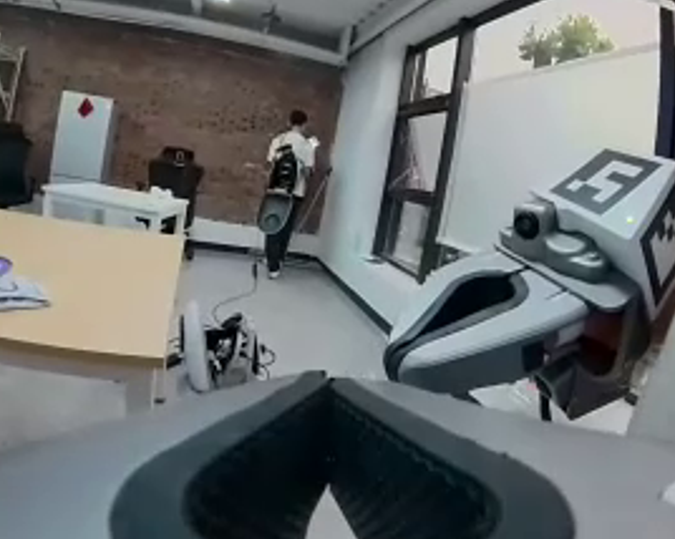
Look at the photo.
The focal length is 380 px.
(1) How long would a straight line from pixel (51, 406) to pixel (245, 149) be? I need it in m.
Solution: 3.67 m
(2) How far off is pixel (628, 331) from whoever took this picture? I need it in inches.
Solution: 7 in
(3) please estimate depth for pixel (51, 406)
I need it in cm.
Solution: 143 cm
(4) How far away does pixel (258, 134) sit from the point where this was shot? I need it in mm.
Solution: 4419 mm
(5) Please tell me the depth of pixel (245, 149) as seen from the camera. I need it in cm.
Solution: 443 cm
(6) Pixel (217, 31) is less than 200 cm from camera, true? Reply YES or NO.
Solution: NO
